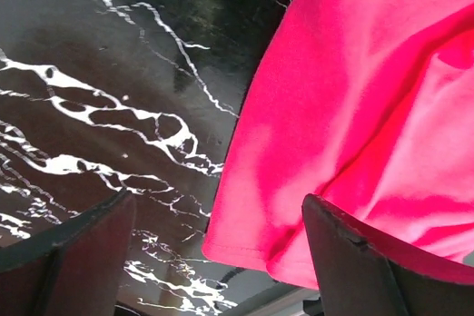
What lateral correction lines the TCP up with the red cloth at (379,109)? Right by 6.8 cm
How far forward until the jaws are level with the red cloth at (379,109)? About 3.1 cm
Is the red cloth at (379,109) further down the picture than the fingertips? No
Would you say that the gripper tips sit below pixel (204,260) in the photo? No
